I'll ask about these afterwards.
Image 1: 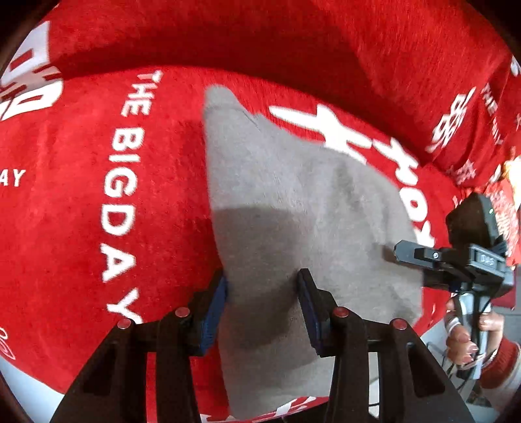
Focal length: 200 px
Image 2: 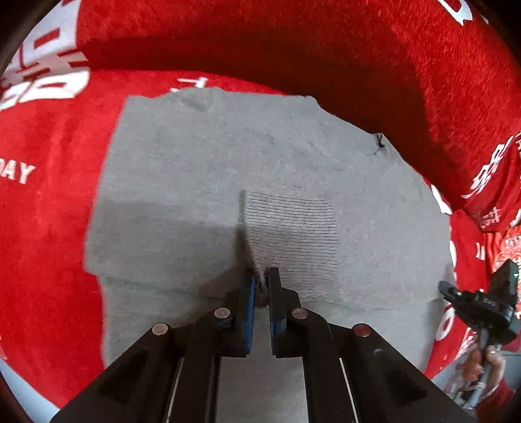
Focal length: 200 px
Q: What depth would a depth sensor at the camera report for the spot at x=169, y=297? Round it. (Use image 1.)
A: 16 centimetres
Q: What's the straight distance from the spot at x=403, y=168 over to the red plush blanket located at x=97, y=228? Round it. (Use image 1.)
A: 51 centimetres
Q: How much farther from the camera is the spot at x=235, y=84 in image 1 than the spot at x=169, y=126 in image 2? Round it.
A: 9 centimetres
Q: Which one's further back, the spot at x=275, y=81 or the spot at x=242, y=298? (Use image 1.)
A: The spot at x=275, y=81
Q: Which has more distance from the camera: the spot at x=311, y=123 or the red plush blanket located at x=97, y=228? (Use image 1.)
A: The spot at x=311, y=123
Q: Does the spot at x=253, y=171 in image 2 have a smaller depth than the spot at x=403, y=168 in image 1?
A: Yep
